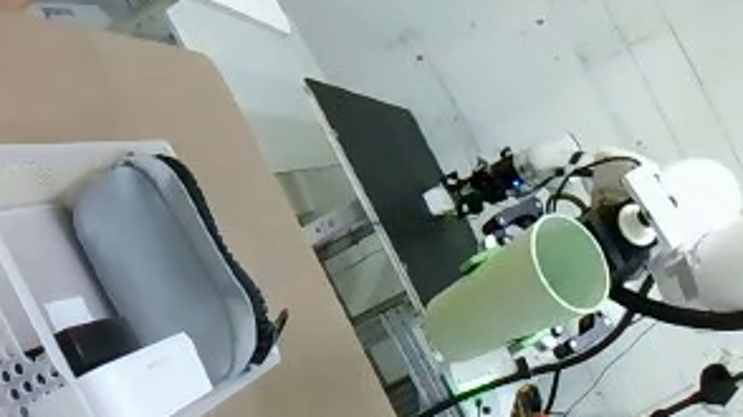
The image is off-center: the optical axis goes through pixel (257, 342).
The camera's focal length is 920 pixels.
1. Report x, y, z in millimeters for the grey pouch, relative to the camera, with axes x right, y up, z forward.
-70, 58, 700
